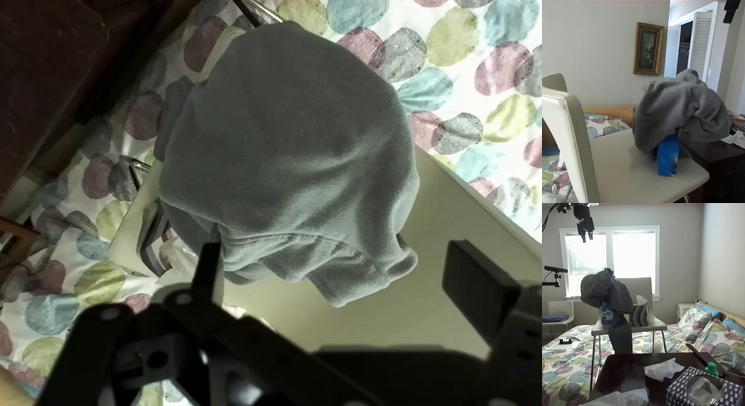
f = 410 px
Query: Range to the point at column 293, row 308?
Result: about 0.63 meters
Query: Would you say the point at column 275, row 192 is behind the point at column 155, row 98, depth-wise, from the camera's view? Answer yes or no.
Result: no
Query: The point at column 478, row 377 or the point at column 293, row 108: which one is nearer the camera?
Result: the point at column 478, row 377
Query: how far apart the fleece seen at column 289, row 130 and the point at column 478, row 377
Result: about 0.27 meters
Query: Distance of the fleece seen at column 289, row 130 from the lens?
Result: about 0.33 meters
Query: Distance of the point at column 293, row 108 relative to the point at column 427, row 322?
Result: about 0.36 meters
Query: Tell me the distance from the viewpoint to the point at column 427, row 322.
Result: about 0.54 meters
Query: camera to the point at column 300, row 358 distance pls
Result: about 0.08 meters
